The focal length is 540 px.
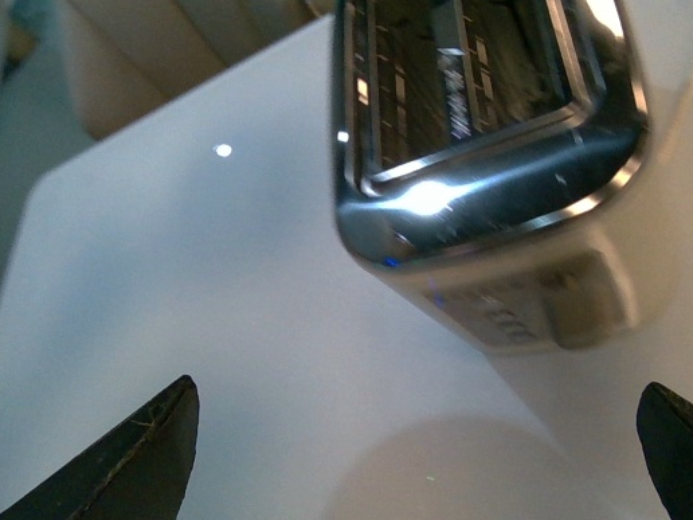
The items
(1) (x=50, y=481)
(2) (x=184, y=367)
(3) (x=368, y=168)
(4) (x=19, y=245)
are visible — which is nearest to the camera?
(1) (x=50, y=481)

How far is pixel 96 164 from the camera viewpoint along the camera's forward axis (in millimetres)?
865

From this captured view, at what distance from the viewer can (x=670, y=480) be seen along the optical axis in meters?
0.09

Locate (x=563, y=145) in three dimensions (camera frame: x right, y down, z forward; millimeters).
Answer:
(88, -46, 213)

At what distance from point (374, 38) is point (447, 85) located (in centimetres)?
7.2

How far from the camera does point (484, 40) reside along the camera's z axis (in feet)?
0.99

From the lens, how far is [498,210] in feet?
0.72

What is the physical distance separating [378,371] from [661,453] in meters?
0.35

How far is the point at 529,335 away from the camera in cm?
32.5

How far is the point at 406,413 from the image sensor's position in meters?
0.41

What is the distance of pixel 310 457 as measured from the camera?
437mm

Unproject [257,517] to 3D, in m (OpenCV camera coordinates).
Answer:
(-0.074, 0.216, 0.441)

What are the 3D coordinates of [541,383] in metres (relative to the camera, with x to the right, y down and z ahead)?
(0.135, 0.086, 0.360)

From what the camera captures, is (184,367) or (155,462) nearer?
(155,462)

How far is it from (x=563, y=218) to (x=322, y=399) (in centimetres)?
30.1

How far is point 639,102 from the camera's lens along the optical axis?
0.21m

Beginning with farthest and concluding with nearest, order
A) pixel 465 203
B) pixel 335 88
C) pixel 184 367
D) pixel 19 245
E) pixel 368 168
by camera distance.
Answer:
pixel 19 245, pixel 184 367, pixel 335 88, pixel 368 168, pixel 465 203

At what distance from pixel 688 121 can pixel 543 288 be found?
235 millimetres

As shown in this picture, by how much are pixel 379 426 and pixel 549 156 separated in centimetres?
27.1

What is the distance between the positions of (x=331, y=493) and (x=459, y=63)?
325mm

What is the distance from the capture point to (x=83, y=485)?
7.1 cm

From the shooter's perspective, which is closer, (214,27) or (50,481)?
(50,481)

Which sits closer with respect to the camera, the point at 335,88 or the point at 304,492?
the point at 335,88
